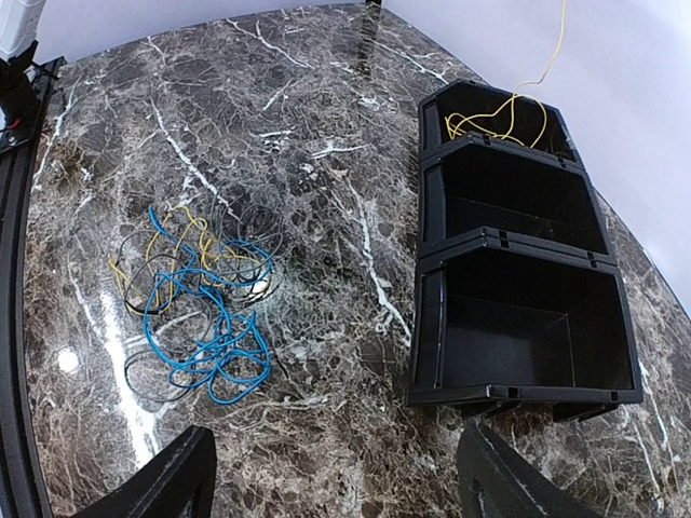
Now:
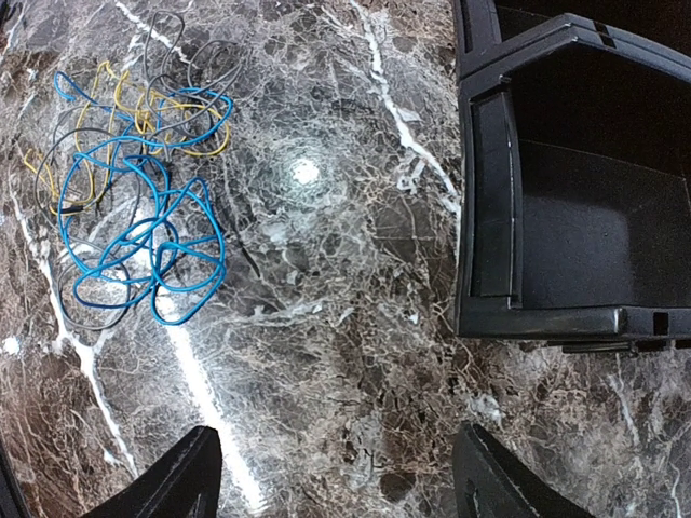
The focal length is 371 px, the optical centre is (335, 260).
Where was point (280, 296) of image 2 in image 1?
[301, 391]
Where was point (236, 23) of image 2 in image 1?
[270, 191]
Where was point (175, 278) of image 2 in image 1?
[228, 373]
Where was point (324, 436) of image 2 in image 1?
[326, 478]
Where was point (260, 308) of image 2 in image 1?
[288, 397]
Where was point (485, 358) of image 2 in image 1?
[425, 433]
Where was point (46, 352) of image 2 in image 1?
[107, 412]
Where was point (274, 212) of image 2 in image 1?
[298, 338]
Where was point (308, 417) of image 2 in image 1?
[316, 465]
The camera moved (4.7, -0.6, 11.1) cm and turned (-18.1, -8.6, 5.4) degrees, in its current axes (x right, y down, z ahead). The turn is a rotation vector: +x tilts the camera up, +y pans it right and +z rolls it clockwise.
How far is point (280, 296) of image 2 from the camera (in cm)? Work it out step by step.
Match in image 1: (301, 391)
Lens distortion: small
Corrected for the turn = (301, 391) rotated by (18.1, 8.6, -5.4) degrees = (364, 269)
Disparity in x = 364 - 280 = 84 px
Pixels from centre = 364 - 335 = 29 px
Depth = (focal length × move right - pixels from centre × move ahead) / disparity = (371 × 4.7 - 29 × 11.1) / 84 = (1743.7 - 321.9) / 84 = 1421.8 / 84 = 16.9 cm
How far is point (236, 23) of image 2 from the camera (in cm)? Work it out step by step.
Match in image 1: (270, 191)
Lens distortion: too large to triangulate
Estimated depth ≈ 22.4 cm
